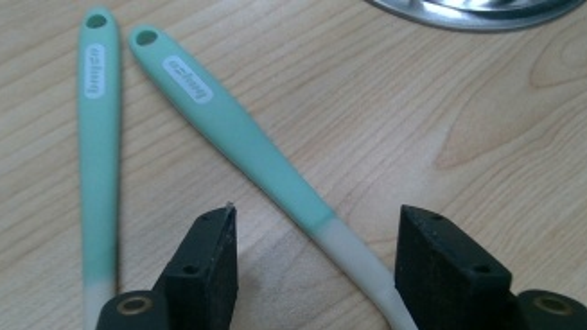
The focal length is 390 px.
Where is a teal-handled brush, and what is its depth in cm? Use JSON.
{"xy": [97, 38], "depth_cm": 14.2}
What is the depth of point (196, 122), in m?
0.13
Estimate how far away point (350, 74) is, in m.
0.15
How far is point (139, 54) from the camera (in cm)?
14.1
